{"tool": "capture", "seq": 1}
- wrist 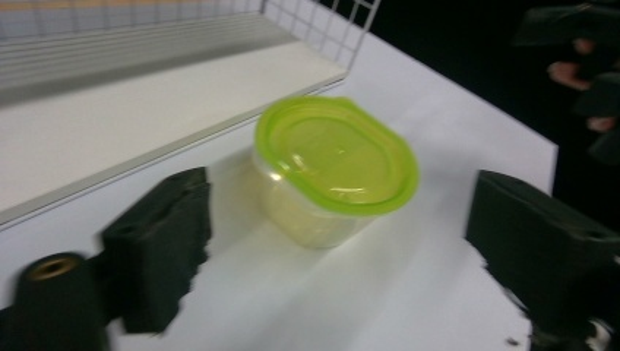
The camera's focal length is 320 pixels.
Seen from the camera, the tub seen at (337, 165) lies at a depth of nineteen centimetres.
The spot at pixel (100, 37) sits twenty-eight centimetres from the camera.
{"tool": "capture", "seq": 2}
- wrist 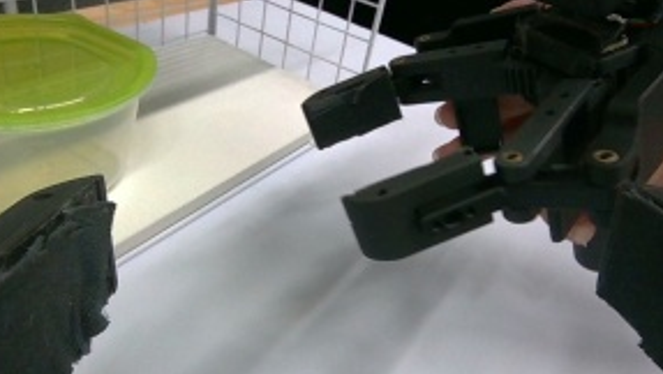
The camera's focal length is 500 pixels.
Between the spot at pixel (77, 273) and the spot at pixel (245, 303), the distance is sixteen centimetres.
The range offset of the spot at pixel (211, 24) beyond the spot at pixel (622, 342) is seventeen centimetres.
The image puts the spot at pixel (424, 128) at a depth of forty centimetres.
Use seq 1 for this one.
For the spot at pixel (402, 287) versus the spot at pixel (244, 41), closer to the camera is the spot at pixel (402, 287).
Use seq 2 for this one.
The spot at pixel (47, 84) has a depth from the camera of twenty-two centimetres.
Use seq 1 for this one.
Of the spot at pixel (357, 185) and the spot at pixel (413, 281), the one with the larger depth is the spot at pixel (413, 281).
